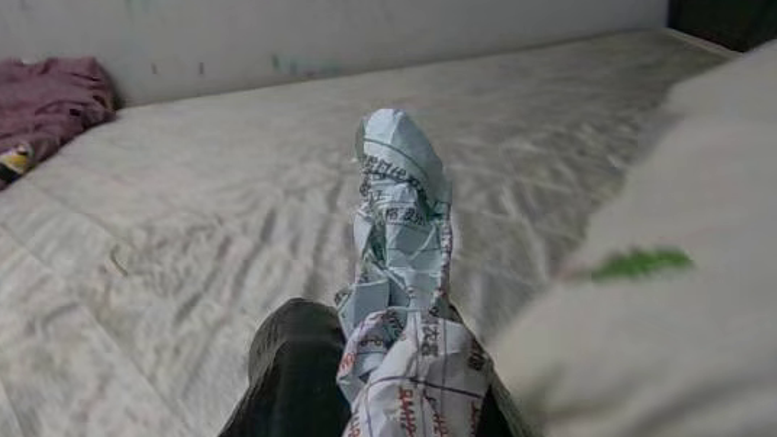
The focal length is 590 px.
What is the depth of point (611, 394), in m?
0.23
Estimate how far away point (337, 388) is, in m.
0.07
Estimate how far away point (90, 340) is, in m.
0.53
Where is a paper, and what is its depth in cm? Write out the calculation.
Location: (415, 370)
Opposite edges: (340, 368), (487, 386)
Span in pixels = sqrt((487 - 340)^2 + (386 - 368)^2) = 148 px
True span: about 1.6 cm
Distance = focal length * true span / span in pixels = 590 * 1.6 / 148 = 6.4 cm
